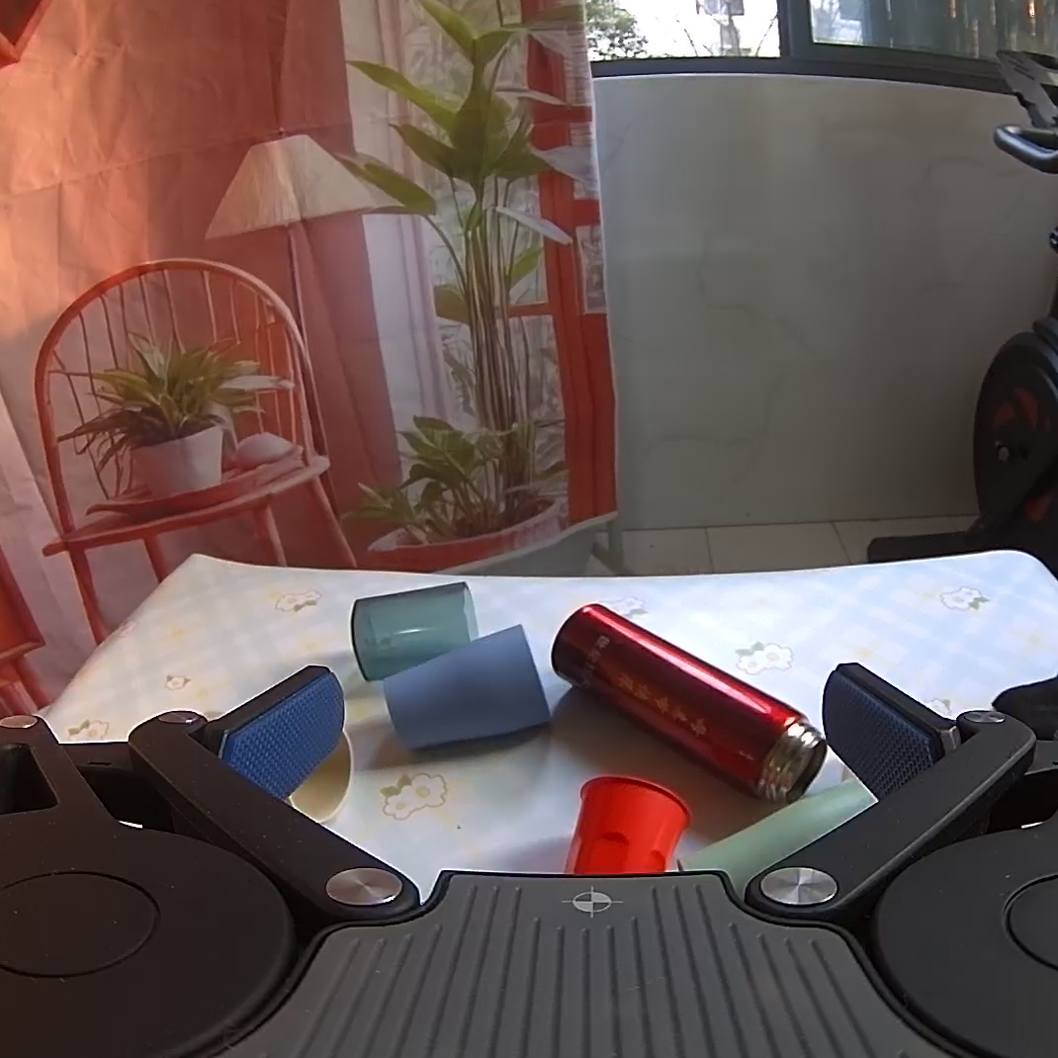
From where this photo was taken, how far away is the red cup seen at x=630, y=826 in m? 0.368 m
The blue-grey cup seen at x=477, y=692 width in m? 0.061 m
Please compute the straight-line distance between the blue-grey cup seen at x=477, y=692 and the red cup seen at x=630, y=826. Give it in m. 0.147 m
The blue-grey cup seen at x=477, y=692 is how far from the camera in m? 0.469 m
